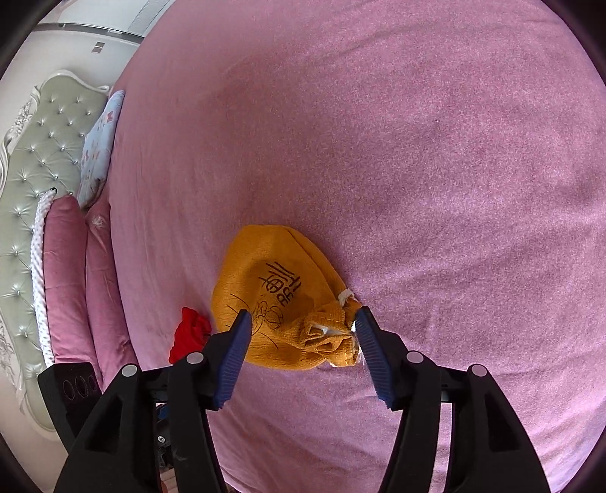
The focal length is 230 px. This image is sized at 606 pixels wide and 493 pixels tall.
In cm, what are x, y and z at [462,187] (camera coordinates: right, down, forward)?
(9.7, -4.0, 11.2)

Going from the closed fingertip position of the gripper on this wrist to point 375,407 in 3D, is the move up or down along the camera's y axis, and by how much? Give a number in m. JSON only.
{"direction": "down", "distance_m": 0.086}

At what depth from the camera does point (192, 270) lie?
27.9 cm

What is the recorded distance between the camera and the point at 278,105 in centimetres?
18.1

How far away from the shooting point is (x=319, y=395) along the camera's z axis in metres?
0.179

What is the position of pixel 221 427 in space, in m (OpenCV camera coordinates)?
(-0.134, 0.289, 0.291)

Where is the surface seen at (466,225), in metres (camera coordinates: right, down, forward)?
(0.099, -0.018, 0.114)

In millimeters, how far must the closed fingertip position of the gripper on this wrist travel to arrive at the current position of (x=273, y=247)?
51

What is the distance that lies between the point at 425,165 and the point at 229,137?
19.5 cm

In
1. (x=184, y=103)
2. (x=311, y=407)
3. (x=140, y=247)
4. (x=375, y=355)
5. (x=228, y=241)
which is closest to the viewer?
(x=375, y=355)

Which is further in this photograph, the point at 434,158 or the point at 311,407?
the point at 311,407

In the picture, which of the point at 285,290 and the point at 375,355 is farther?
the point at 285,290

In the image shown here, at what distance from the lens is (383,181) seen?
0.140m

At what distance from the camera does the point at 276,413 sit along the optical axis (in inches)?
8.45

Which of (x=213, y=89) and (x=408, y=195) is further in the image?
(x=213, y=89)

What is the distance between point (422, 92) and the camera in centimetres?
11.5

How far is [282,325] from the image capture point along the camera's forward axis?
5.24 inches

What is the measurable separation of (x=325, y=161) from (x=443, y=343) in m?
0.152

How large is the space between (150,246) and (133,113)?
48.6 cm

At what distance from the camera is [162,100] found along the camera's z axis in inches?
13.16

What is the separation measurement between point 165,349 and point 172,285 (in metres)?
0.162

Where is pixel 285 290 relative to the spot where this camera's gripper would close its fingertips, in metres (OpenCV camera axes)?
(-0.011, -0.015, 0.009)

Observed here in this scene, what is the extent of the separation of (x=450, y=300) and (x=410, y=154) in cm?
9.6

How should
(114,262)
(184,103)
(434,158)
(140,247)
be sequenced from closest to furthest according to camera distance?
(434,158) → (184,103) → (140,247) → (114,262)

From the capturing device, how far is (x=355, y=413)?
16.0 cm

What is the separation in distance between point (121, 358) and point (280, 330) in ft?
2.275

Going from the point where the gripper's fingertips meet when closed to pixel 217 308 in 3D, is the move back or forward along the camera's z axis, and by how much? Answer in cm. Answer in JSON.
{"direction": "forward", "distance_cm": 4.0}
